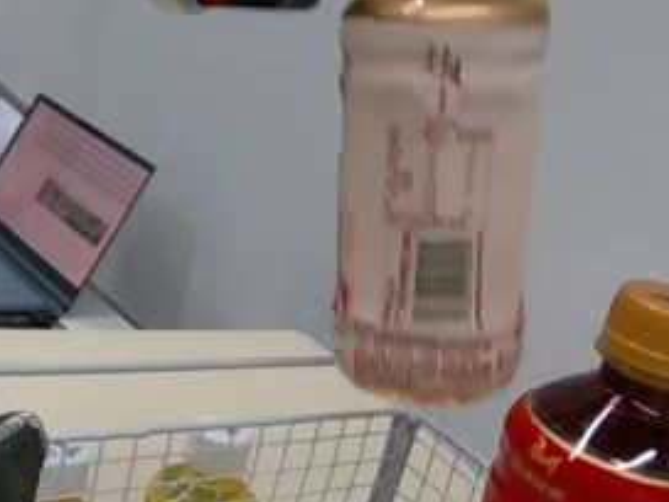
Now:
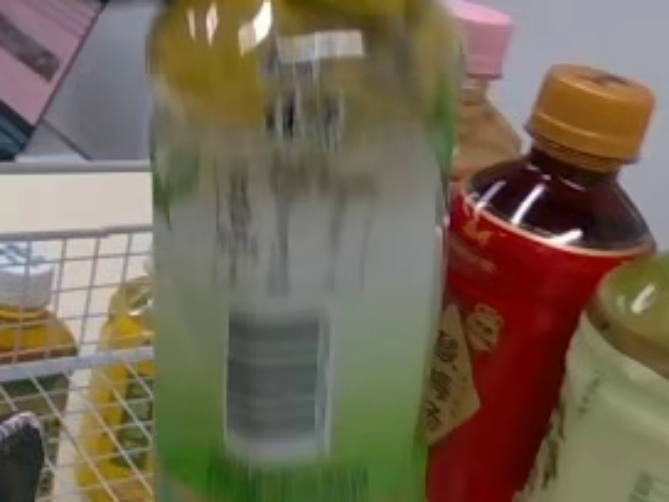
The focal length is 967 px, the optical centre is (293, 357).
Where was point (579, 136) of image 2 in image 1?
[652, 359]
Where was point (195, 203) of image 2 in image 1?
moved
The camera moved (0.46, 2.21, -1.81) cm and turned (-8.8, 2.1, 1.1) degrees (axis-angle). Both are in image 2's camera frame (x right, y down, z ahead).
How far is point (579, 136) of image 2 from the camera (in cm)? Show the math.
Same point in image 1: (652, 359)
Lens distortion: small
Without the rotation = (652, 359) rotated by (8.8, -2.1, -1.1) degrees = (615, 204)
Disparity in y = 204 - 136 = 68 px
Pixels from centre = 204 - 357 = -153 px
Depth = (focal length * move down - pixels from centre * move ahead) / disparity = (967 * 2.21 - (-153) * (-1.81)) / 68 = (2137.07 - 276.93) / 68 = 1860.14 / 68 = 27.4 cm
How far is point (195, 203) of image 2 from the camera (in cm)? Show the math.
Same point in image 1: it moved, so can't triangulate
Depth ~ 17.8 cm
